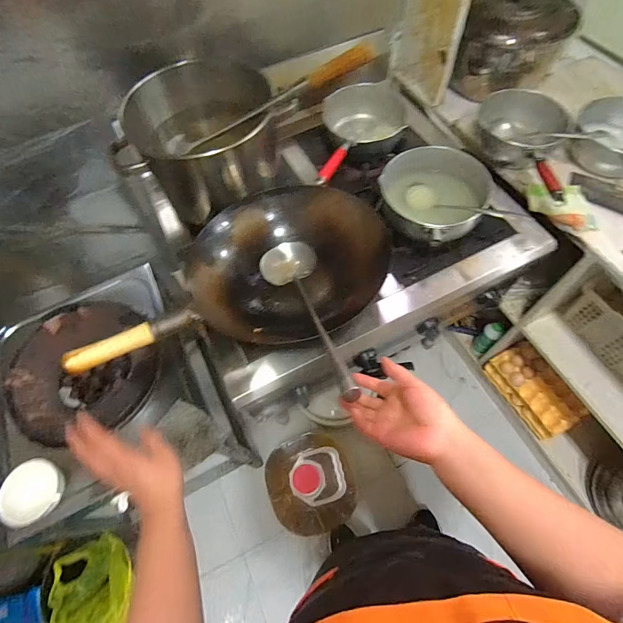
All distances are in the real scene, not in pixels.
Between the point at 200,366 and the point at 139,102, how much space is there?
0.698 metres

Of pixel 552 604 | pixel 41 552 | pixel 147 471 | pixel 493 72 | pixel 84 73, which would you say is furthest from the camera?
pixel 41 552

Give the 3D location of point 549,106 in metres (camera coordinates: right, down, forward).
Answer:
(0.541, -0.465, 0.819)

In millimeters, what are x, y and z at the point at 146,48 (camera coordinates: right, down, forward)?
(-375, -598, 830)

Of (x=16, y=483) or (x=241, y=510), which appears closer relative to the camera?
(x=16, y=483)

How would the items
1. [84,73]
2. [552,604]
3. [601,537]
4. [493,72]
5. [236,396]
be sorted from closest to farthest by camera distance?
[552,604]
[601,537]
[236,396]
[84,73]
[493,72]

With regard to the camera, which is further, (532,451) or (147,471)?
(532,451)

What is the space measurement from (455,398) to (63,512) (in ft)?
3.929

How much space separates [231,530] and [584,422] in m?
1.130

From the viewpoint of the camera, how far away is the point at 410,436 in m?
0.390

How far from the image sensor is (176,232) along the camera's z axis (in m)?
0.812

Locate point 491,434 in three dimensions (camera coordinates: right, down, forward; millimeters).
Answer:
(640, 437, 1281)

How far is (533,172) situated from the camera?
76.9 centimetres

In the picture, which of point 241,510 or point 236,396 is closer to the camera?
point 236,396

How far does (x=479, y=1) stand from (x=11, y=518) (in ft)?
4.602

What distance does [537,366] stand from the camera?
1.130 m

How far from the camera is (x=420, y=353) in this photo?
136.7cm

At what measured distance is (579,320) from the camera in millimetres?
945

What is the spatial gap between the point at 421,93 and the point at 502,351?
79.6 centimetres

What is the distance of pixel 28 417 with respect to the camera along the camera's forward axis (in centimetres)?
72.6

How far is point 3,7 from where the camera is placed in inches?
24.92

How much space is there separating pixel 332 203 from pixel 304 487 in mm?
611

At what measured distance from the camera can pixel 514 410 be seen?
1.171 meters
